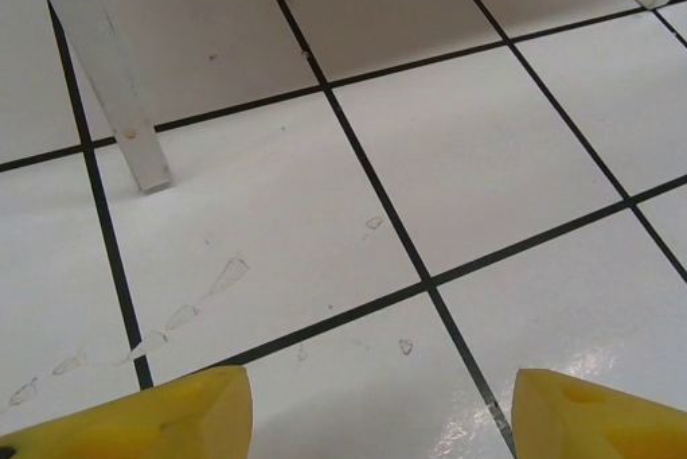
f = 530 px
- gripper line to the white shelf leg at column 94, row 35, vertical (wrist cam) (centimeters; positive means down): -5.0
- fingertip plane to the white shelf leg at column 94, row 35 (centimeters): 7.2
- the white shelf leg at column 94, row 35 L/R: left
